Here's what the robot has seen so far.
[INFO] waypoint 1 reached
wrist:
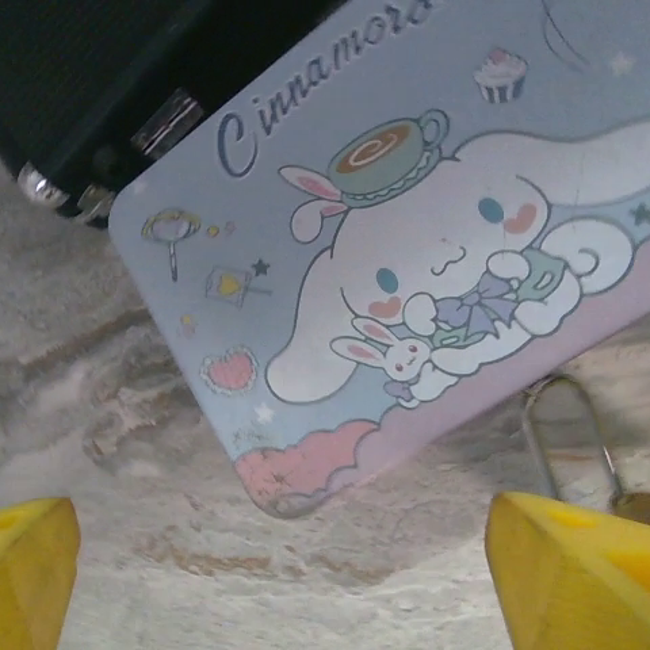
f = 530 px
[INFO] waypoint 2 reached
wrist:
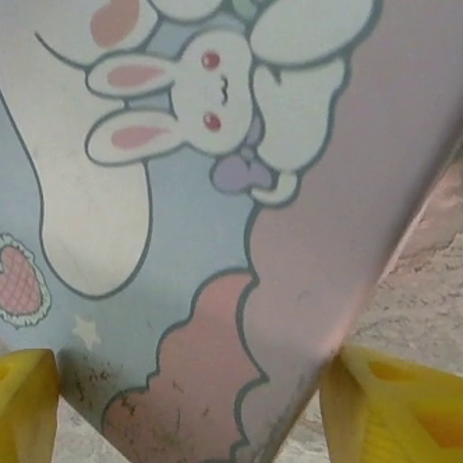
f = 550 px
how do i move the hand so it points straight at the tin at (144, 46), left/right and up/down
Left: 0.5cm, up: 5.7cm.
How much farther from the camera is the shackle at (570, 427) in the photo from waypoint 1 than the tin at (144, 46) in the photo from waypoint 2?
13.5cm.
